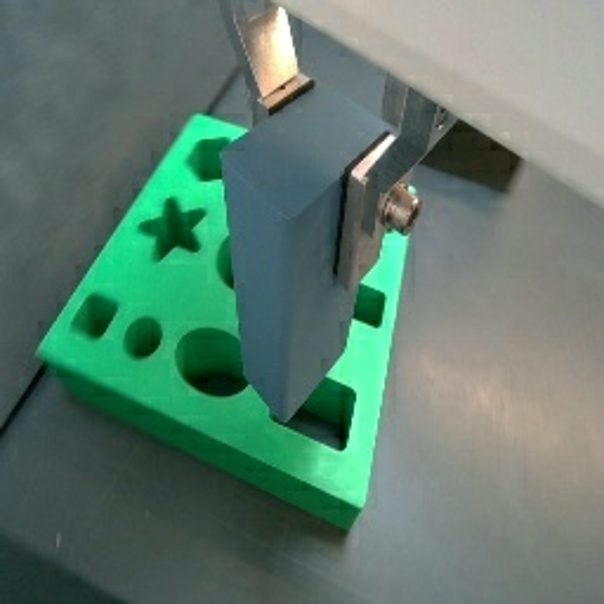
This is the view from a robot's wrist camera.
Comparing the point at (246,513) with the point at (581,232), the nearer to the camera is the point at (246,513).
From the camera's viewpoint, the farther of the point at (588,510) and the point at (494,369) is the point at (494,369).
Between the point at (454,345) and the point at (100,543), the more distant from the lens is the point at (454,345).
